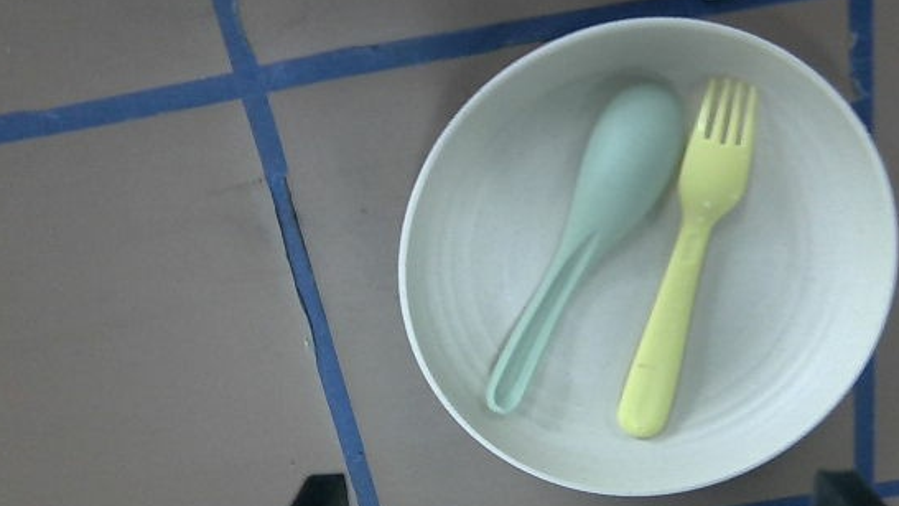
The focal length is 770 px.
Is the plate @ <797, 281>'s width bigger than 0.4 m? nope
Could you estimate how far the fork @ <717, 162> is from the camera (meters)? 0.300 m
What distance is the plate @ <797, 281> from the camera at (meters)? 0.339 m
